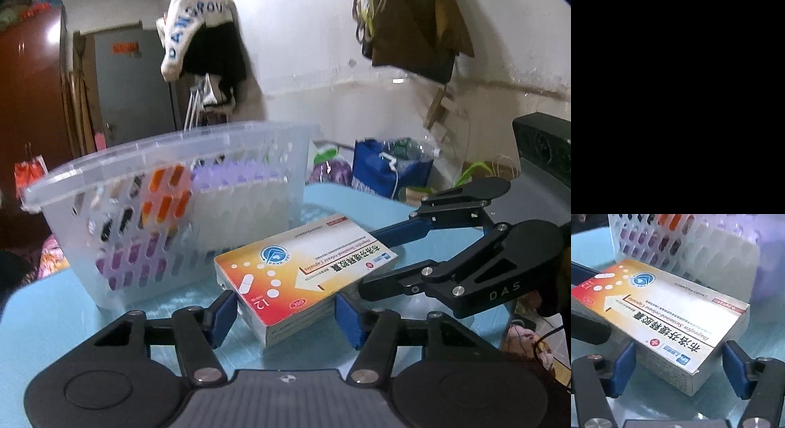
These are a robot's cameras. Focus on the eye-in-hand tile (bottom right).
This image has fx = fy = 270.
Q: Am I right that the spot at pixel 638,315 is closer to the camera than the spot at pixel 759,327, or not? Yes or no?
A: Yes
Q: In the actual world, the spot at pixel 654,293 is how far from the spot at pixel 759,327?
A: 12.0 centimeters
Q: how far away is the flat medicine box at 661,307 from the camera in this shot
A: 17.1 centimeters
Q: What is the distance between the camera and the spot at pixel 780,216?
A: 18.3 centimeters
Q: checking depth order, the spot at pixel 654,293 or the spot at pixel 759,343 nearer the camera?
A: The spot at pixel 654,293
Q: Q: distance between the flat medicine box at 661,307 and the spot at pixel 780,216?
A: 11.3 centimeters
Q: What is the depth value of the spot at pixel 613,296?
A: 18.7 centimeters
